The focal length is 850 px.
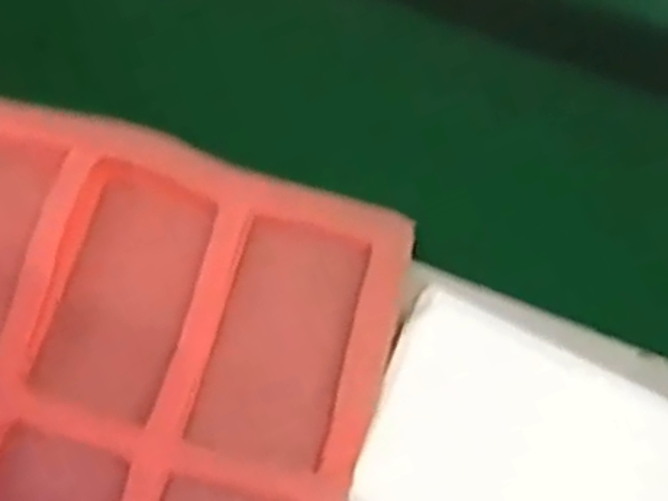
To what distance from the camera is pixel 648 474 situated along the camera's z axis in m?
0.47

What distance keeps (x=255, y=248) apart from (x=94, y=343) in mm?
104

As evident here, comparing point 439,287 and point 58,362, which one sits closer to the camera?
point 58,362

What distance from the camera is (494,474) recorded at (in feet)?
1.51

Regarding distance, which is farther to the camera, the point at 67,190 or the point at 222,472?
the point at 67,190

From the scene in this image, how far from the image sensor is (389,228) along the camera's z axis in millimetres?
494

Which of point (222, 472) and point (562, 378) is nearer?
point (222, 472)

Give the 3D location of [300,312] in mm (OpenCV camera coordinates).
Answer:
(-19, 35, 472)

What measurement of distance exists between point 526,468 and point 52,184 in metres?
0.31

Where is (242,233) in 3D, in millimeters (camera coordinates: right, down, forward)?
(-52, -9, 480)

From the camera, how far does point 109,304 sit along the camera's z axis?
458mm

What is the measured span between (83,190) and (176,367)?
118 mm

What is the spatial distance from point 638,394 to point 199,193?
27.2 cm

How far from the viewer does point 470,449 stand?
462mm

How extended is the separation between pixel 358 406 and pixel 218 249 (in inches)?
4.60

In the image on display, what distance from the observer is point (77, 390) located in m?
0.44

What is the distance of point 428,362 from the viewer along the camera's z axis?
1.546 ft

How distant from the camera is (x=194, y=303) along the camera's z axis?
0.46 meters

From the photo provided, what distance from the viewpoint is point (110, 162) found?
1.596 ft

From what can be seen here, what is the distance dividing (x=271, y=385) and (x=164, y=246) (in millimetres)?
99

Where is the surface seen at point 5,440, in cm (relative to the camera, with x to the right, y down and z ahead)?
(-17.0, 9.8, 42.1)
